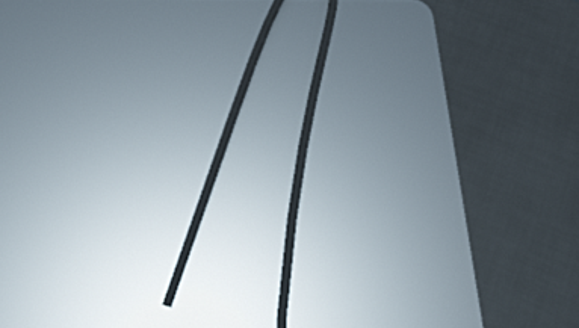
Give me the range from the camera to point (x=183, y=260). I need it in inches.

8.4

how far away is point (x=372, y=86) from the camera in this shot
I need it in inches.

10.7

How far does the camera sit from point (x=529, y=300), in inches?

9.3

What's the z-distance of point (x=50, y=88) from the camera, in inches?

9.6

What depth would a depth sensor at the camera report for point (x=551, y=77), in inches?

11.4

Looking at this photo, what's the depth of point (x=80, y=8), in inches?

10.5

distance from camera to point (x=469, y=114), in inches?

10.7

